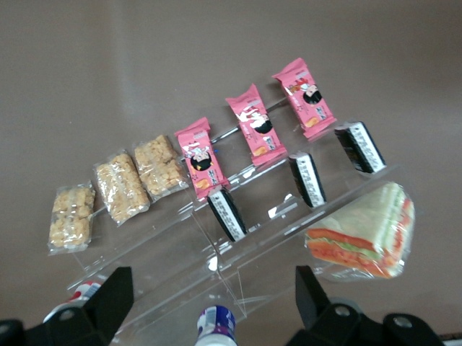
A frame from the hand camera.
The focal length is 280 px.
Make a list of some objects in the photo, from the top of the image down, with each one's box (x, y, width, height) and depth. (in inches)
pink snack packet: [272, 58, 64, 81], 17.6 in
pink snack packet: [226, 84, 61, 82], 17.8 in
pink snack packet: [175, 117, 54, 82], 17.8 in
black white small package: [334, 122, 52, 52], 15.0 in
black white small package: [289, 152, 37, 56], 14.9 in
wrapped sandwich: [305, 182, 109, 96], 11.2 in
black white small package: [207, 187, 40, 54], 14.8 in
blue white bottle: [195, 306, 42, 40], 13.2 in

